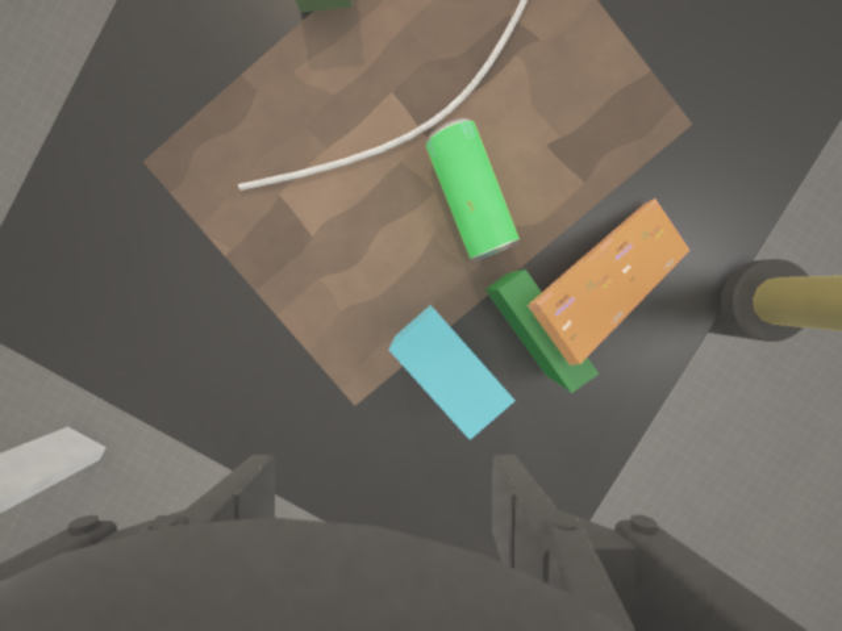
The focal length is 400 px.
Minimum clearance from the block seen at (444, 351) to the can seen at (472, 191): 6.4 cm
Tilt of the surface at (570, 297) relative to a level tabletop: 24 degrees
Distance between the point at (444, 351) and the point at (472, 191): 15.9 cm
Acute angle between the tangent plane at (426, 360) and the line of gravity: 90 degrees
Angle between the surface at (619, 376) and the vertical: 90 degrees
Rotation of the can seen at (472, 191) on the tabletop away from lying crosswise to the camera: 68 degrees
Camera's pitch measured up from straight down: 4 degrees
